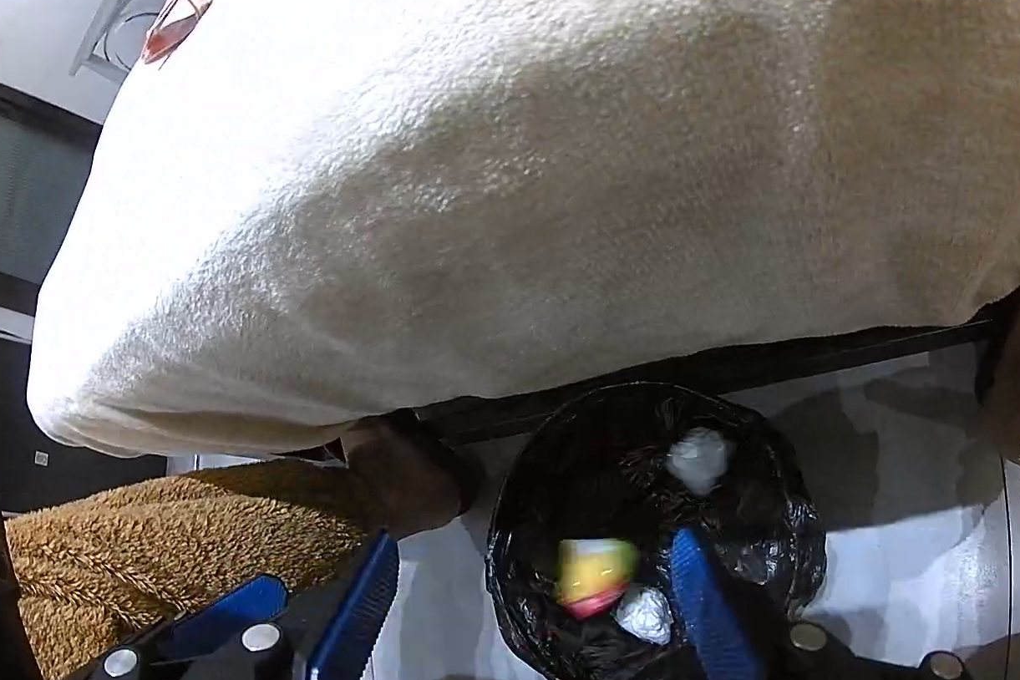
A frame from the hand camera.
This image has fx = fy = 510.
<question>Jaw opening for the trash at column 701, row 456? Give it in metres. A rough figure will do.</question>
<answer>0.05 metres</answer>
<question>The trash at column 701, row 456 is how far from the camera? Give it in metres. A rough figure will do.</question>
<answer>0.44 metres</answer>
